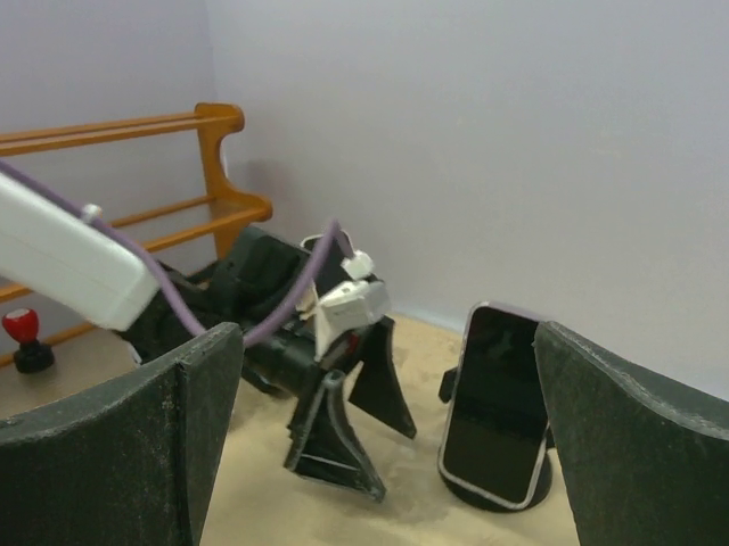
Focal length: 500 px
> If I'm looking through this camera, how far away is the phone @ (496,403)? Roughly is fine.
Around 410 mm
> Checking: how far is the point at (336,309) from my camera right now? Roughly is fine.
Around 384 mm
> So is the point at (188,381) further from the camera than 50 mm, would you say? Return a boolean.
True
